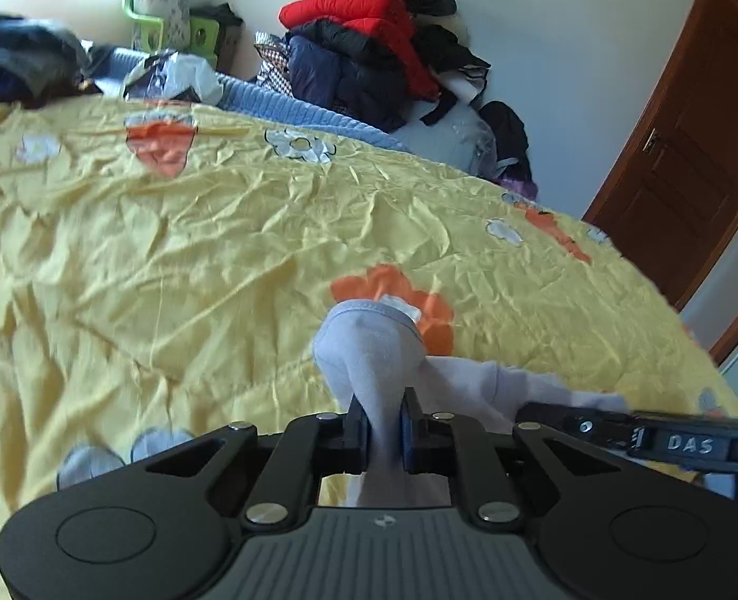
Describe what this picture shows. A black two-fingered gripper holds up part of a pale garment over a floral-patterned bedspread, with a heap of clothes and a door in the background.
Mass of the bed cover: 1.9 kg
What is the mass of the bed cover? The bed cover has a mass of 1.9 kg.
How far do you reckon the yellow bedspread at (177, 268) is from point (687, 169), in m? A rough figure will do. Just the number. 2.4
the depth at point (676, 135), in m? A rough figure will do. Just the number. 1.5
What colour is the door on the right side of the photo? The door is brown.
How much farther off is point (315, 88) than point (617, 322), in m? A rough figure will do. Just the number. 0.8
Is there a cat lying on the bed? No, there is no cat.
